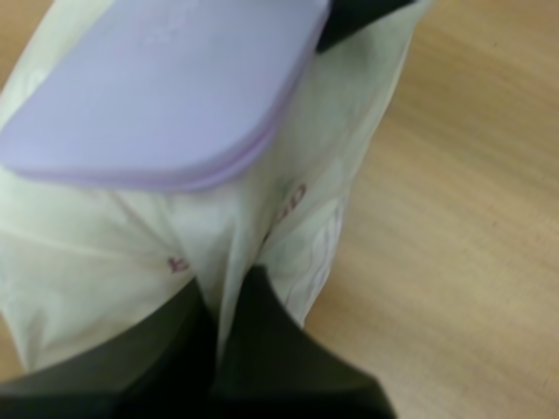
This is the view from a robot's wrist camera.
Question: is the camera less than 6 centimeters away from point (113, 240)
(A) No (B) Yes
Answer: A

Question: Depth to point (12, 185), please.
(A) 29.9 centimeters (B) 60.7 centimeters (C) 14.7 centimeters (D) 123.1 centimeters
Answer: C

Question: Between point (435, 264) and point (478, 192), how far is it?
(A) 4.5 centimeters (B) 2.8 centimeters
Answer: A

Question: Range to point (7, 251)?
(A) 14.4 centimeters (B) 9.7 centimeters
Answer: A

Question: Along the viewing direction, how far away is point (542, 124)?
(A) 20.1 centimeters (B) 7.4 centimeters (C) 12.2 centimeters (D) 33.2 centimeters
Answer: A

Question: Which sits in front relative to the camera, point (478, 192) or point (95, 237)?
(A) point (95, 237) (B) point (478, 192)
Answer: A

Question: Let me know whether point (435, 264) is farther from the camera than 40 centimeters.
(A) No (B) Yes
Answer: A

